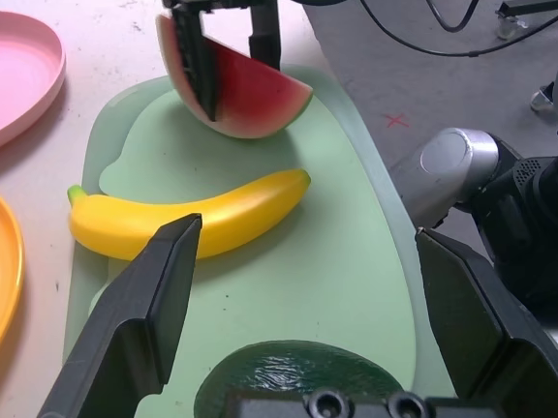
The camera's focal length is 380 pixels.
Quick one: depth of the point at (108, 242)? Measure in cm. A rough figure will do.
20 centimetres
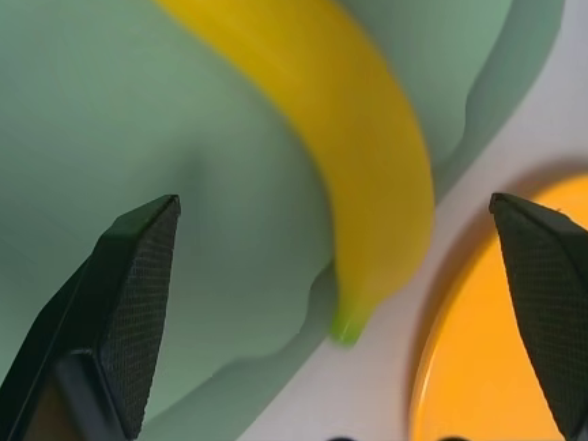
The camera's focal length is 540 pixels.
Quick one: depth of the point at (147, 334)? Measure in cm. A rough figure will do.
10 centimetres
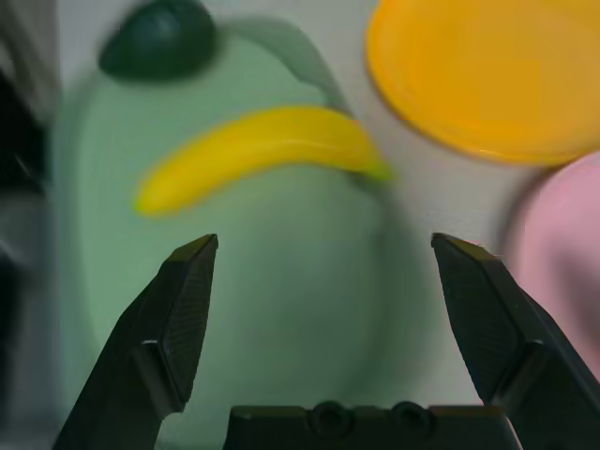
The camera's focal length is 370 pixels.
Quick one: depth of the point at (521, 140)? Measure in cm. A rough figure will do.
23 centimetres
